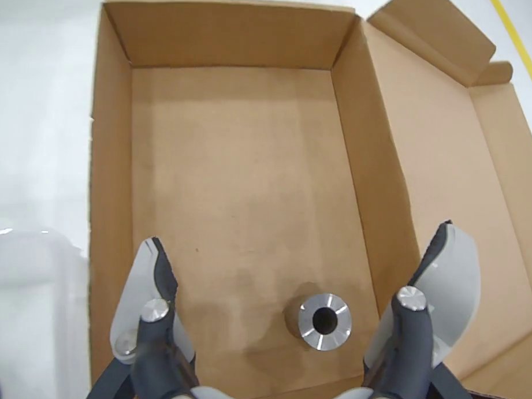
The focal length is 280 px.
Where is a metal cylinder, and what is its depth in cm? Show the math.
Pixel: (320, 320)
Edges: (313, 295), (324, 350)
Size in pixels = sqrt((324 - 313)**2 + (350 - 295)**2) = 56 px
Real size ~ 3.6 cm
Distance from the camera = focal length * real size / size in pixels = 280 * 3.6 / 56 = 18.0 cm
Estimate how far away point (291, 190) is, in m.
0.257
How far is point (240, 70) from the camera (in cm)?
27.6
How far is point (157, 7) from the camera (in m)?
0.208
